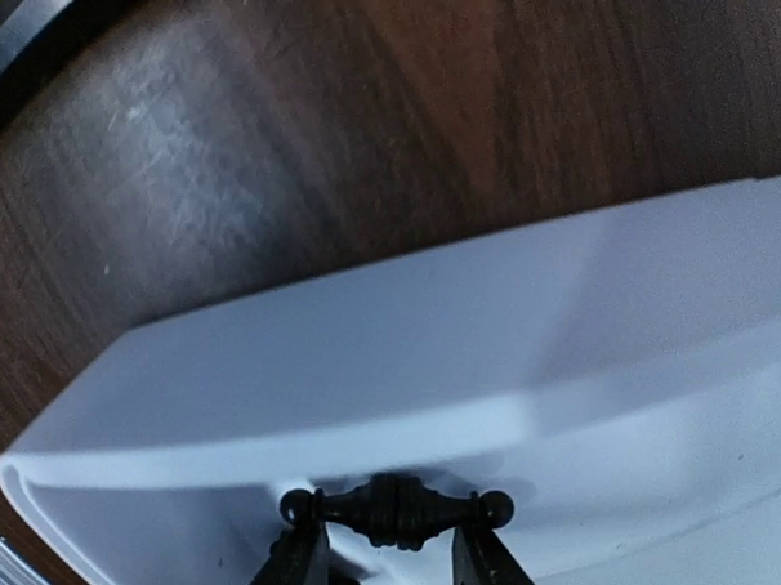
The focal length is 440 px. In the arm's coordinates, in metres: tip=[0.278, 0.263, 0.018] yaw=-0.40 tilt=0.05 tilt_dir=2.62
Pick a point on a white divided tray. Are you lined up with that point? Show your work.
White divided tray: at (587, 366)
Spot straight below the gripper: (391, 514)
Offset right in the image ≈ 0.019 m
Offset up in the image ≈ 0.069 m
Image right, in the arm's axes = (cos(yaw), sin(yaw)) = (cos(-0.40), sin(-0.40)) = (0.921, -0.389)
Image up, in the arm's axes = (-sin(yaw), cos(yaw)) = (0.389, 0.921)
Move = offset right × image right + offset up × image up = 0.019 × (0.921, -0.389) + 0.069 × (0.389, 0.921) = (0.044, 0.056) m
Target = tip + move = (0.278, 0.263) + (0.044, 0.056) = (0.322, 0.319) m
Length of the move = √(0.044² + 0.056²) = 0.071 m
Lined up (within 0.02 m)? 0.071 ≥ 0.02, so no
